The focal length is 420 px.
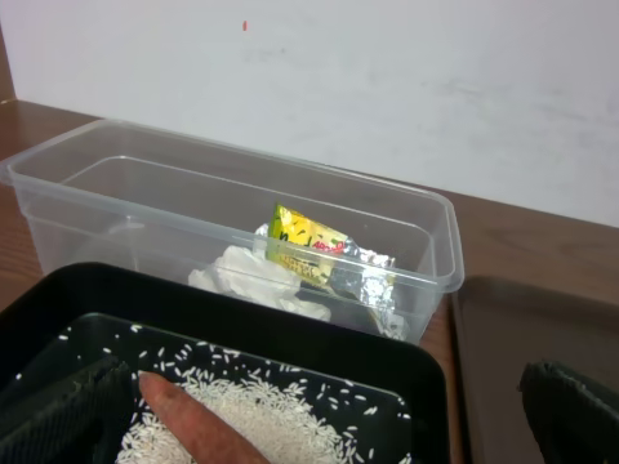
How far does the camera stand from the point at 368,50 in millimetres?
533

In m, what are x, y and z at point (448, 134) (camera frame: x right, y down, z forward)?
(0.191, -0.134, 0.567)

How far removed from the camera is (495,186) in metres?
0.59

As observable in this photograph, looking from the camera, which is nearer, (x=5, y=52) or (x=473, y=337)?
(x=473, y=337)

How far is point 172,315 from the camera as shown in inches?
11.88

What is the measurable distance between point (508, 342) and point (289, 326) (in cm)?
19.7

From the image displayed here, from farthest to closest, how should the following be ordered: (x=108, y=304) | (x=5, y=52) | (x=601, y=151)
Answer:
(x=5, y=52)
(x=601, y=151)
(x=108, y=304)

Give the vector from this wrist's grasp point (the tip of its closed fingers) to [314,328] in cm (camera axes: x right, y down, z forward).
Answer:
(0.0, 3.1, 18.8)

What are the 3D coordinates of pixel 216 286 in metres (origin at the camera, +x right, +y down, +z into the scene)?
(-0.068, 0.040, 0.308)

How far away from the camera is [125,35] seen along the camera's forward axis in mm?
579

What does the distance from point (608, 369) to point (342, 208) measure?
0.26 meters

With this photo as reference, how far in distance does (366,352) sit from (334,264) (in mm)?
66

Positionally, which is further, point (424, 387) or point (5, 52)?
point (5, 52)

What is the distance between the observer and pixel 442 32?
1.663 feet

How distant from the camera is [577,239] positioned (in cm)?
53.5

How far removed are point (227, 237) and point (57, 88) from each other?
0.54 meters

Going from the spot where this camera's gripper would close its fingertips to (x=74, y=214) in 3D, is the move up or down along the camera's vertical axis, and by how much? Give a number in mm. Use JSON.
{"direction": "up", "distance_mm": 46}

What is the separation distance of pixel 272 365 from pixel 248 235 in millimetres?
97

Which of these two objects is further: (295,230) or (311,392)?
(295,230)

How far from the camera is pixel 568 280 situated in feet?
1.47

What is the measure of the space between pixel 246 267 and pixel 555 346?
0.899ft

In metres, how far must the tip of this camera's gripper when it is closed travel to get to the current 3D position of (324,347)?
0.20

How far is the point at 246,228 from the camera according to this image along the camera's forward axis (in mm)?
422

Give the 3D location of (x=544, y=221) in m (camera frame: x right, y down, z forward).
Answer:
(0.328, -0.015, 0.566)

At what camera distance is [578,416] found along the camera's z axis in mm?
71

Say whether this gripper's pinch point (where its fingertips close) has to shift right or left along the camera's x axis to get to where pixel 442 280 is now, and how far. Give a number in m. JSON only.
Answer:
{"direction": "right", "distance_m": 0.082}

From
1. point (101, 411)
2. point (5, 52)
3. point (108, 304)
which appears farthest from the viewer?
point (5, 52)
